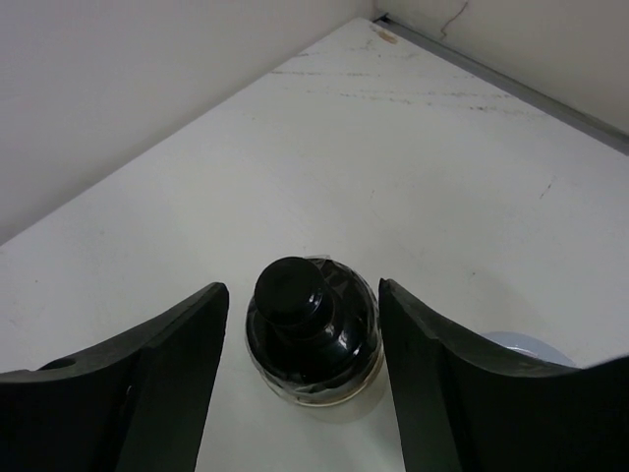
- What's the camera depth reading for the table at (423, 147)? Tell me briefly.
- Roughly 32.8 centimetres from the viewpoint.
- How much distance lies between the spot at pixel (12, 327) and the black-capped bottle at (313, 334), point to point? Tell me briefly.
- Roughly 29.9 centimetres.
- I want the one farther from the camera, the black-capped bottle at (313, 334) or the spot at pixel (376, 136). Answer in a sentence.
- The spot at pixel (376, 136) is further away.
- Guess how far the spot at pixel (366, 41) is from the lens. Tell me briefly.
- 41.5 centimetres, roughly.
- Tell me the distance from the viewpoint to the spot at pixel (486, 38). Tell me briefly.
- Maybe 36.0 centimetres.
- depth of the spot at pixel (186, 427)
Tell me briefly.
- Roughly 10.4 centimetres from the viewpoint.
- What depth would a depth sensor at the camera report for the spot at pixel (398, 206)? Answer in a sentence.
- I'd say 30.3 centimetres.
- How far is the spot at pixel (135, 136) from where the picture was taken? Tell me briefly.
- 38.5 centimetres or so.
